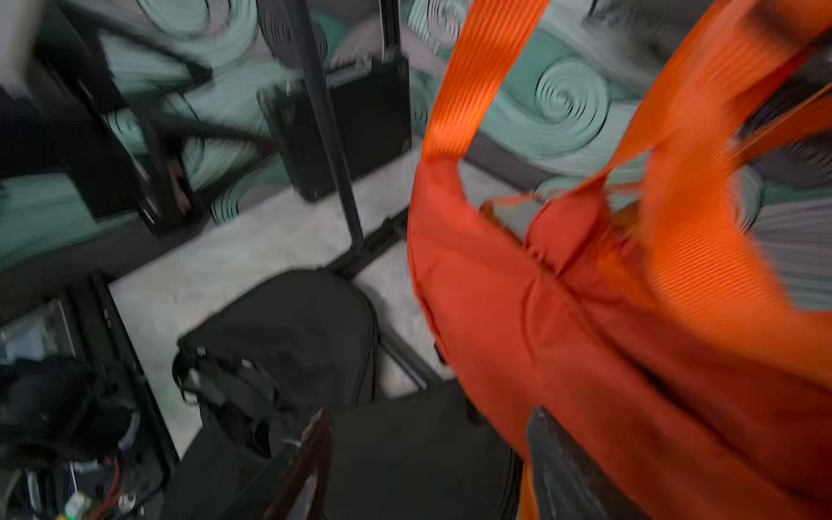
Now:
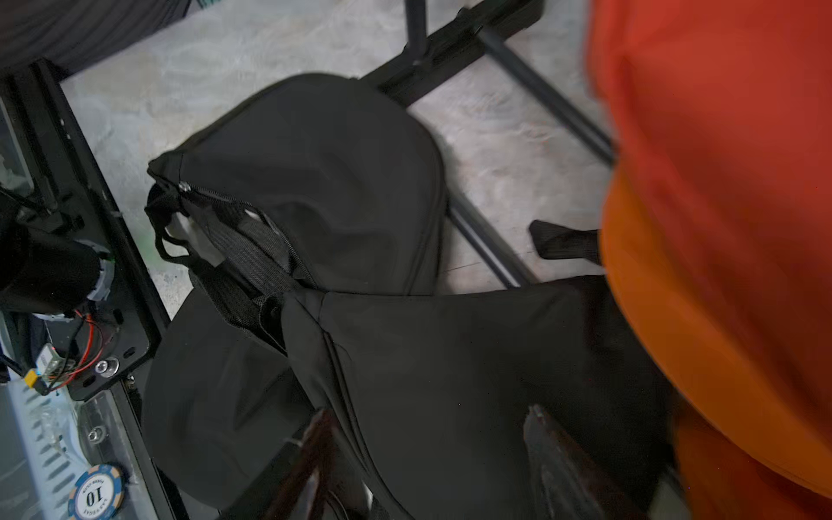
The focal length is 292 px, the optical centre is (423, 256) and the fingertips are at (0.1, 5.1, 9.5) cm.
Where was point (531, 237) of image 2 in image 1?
[436, 352]
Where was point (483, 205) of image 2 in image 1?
[407, 335]
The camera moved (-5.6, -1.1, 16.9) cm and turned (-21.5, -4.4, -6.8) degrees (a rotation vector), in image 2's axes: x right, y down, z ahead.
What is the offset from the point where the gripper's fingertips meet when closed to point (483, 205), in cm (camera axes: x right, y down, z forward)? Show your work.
Same point in image 1: (407, 335)
Lens distortion: small
Without the rotation = (407, 335) rotated by (21.5, 4.4, 6.8) degrees = (427, 223)
Shift in x = 427 - 483 = -56 px
Pixels from centre = 427 - 423 = 4 px
Depth = (focal length · move right - pixels from centre · move ahead) / shift = (292 · (-5.6) - 4 · 16.9) / (-56) = (-1635.2 - 67.6) / (-56) = -1702.8 / (-56) = 30.4 cm
Right of the camera ≈ 6.3 cm
Down from the camera ≈ -5.0 cm
Offset = (right, down, depth) - fingertips = (6.3, -5.0, 30.4) - (0.1, 5.1, 9.5) = (6.2, -10.1, 20.9) cm
Is that point where the fingertips would close? no
